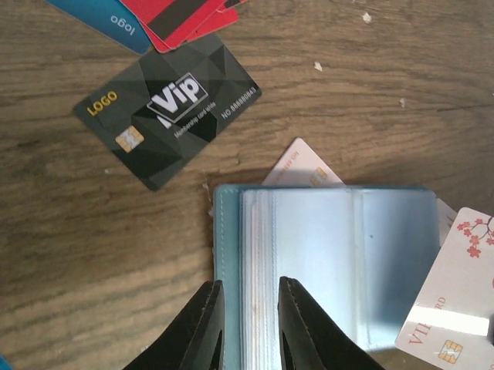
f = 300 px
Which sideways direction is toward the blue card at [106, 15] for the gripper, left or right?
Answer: left
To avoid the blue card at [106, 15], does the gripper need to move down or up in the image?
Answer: down
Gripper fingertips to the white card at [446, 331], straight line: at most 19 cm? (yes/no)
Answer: yes
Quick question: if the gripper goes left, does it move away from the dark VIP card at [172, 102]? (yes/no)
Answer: no
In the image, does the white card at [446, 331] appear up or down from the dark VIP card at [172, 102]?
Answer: down
